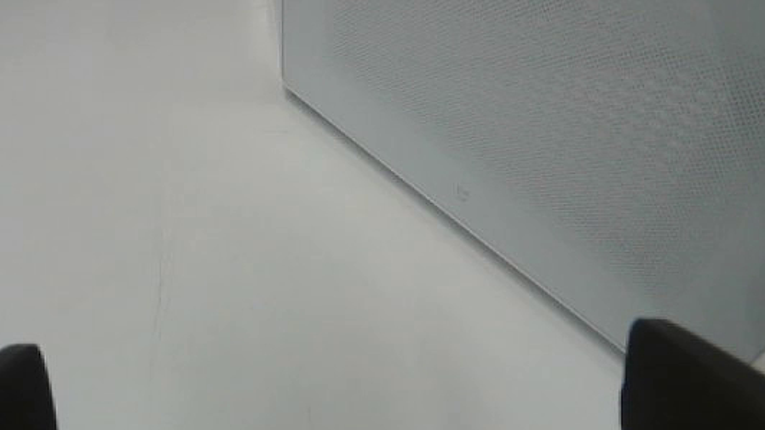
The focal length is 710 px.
To line the gripper up with the white microwave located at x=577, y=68, it should move four inches to the right and one inch up.
Along the gripper's pointing direction, the white microwave lies ahead of the fingertips by nine inches.
